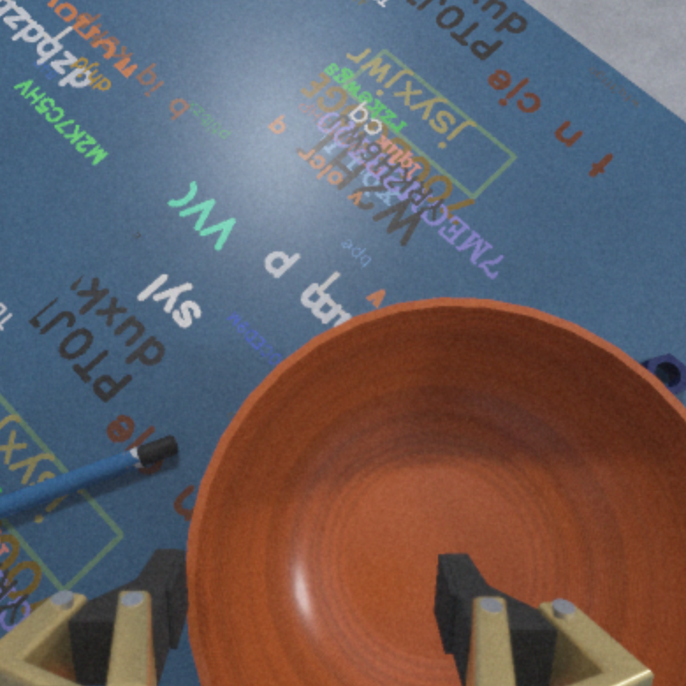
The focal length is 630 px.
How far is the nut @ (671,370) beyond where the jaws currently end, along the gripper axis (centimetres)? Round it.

12

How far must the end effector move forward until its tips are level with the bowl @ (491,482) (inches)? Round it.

3

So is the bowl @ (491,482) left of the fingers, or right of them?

right

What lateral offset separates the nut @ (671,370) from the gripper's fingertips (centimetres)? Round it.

right by 15

